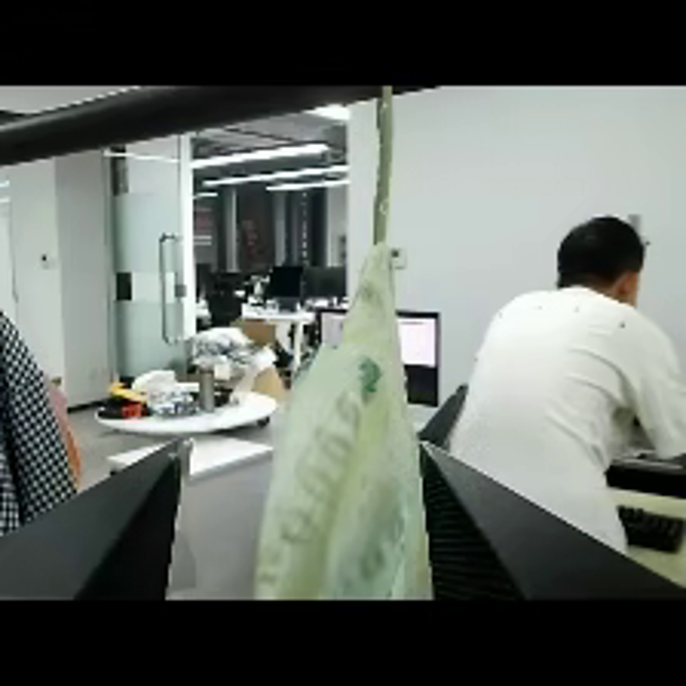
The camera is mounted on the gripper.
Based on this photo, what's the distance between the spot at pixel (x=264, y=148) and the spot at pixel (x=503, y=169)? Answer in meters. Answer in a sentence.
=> That's roughly 2.52 m.
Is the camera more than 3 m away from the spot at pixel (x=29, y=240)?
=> yes
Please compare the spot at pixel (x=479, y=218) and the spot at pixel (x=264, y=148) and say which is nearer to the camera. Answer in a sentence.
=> The spot at pixel (x=479, y=218) is in front.
